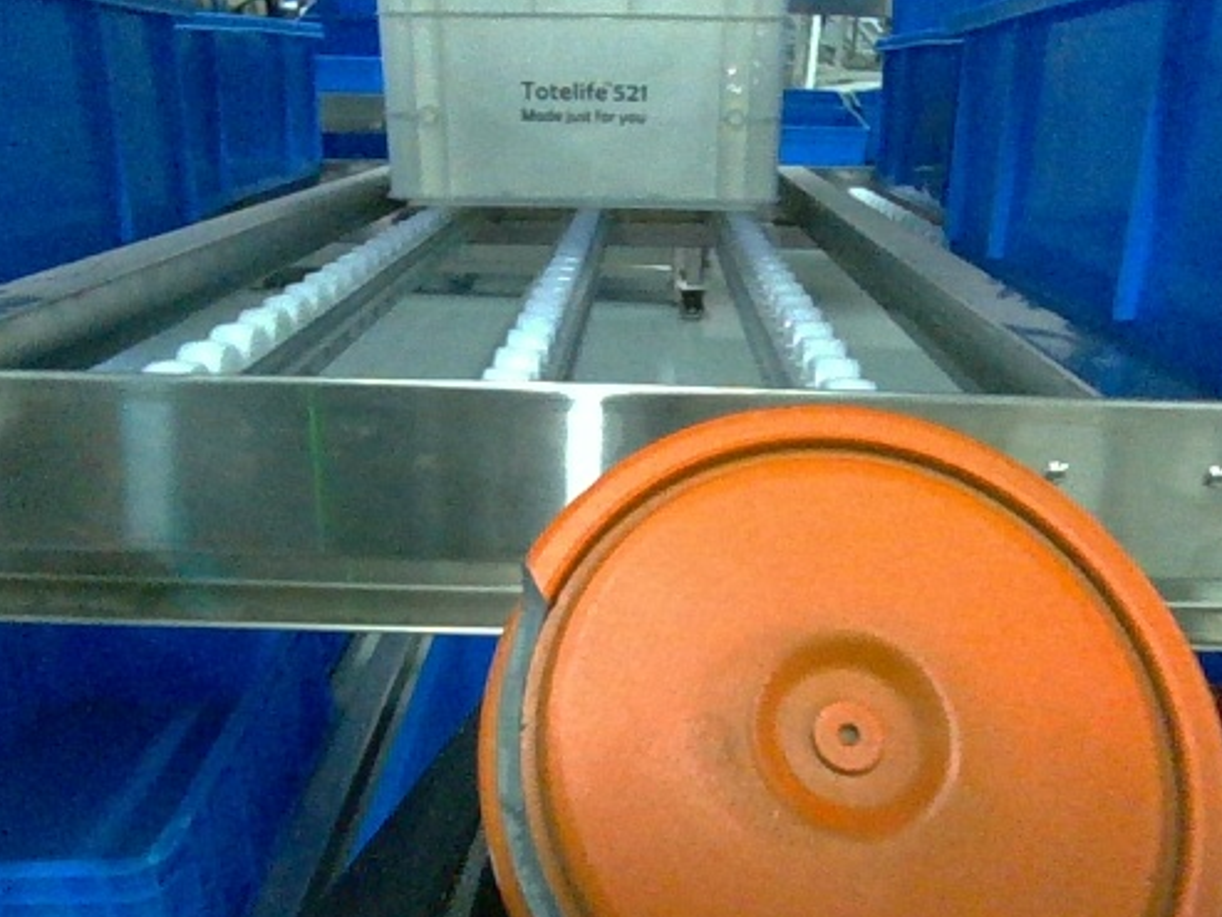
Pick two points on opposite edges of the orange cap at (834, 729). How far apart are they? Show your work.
Physical size ≈ 4.8 cm
Edge pixels: (482, 729), (1218, 729)
Apparent size = 1218 - 482 = 736 px
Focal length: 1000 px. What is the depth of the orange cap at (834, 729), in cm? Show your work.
Depth = focal length × physical size / apparent size = 1000 × 4.8 / 736 = 6.5 cm
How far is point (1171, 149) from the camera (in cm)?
42.8
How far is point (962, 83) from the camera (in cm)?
70.7
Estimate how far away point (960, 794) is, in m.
0.064
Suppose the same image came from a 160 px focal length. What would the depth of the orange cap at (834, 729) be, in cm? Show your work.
Depth = focal length × physical size / apparent size = 160 × 4.8 / 736 = 1.0 cm
